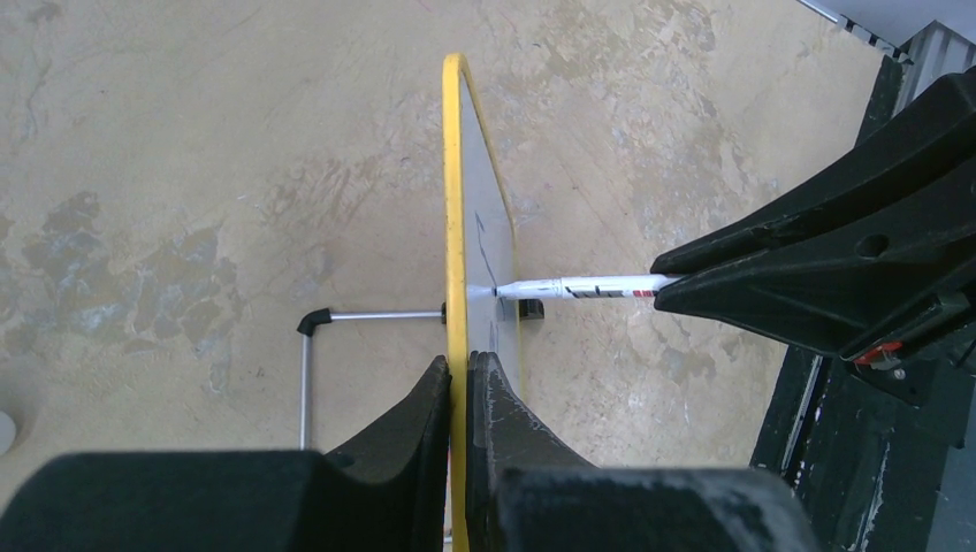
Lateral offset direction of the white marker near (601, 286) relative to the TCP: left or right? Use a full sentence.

Compared with the jaws, the white marker near (601, 286) is off to the right.

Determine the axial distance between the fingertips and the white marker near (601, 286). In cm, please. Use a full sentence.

Counting only the direction the gripper points, the white marker near (601, 286) is ahead of the jaw tips by 6.1 cm.

